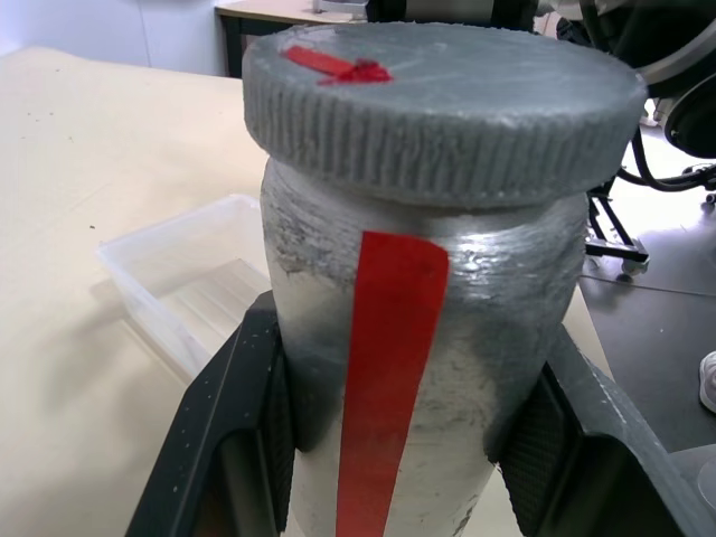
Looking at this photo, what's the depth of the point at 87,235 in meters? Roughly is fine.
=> About 0.29 meters
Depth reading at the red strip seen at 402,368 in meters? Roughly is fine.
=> About 0.06 meters
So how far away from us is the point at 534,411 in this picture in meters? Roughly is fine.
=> About 0.07 meters
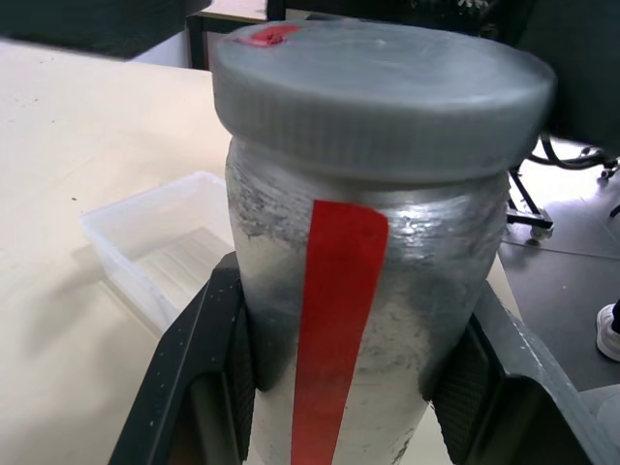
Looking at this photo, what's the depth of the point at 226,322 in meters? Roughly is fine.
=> About 0.07 meters
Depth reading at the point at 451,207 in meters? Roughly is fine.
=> About 0.05 meters
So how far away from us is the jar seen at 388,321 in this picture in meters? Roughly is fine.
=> About 0.06 meters
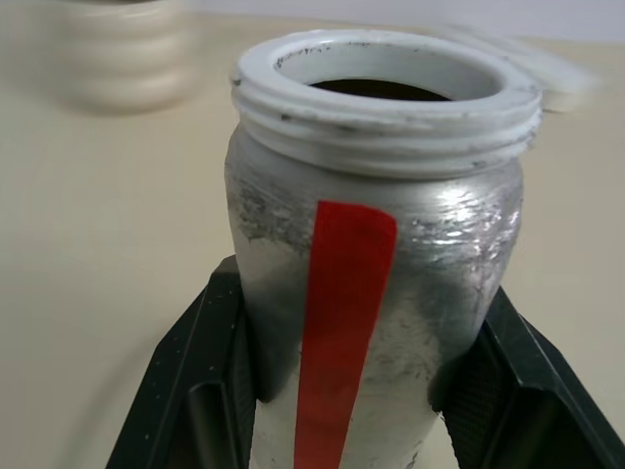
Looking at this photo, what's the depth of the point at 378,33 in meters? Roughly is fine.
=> About 0.07 meters
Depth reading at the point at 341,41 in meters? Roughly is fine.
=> About 0.07 meters
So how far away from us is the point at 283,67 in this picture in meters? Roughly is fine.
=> About 0.06 meters
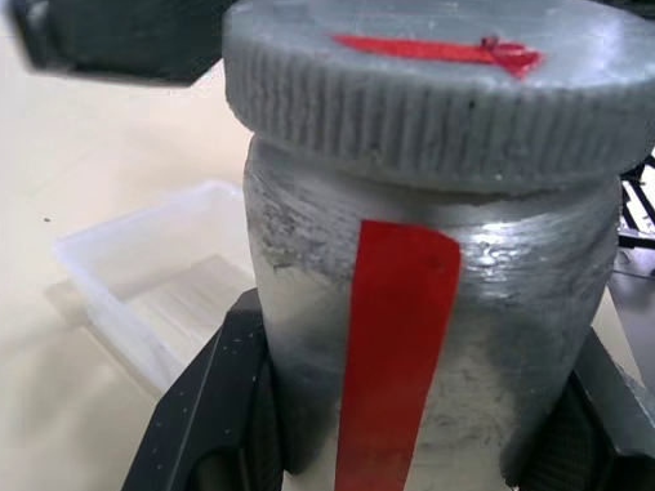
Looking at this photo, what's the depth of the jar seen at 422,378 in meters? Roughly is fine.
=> About 0.06 meters
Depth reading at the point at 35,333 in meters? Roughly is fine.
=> About 0.23 meters
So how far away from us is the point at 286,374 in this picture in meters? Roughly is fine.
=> About 0.07 meters
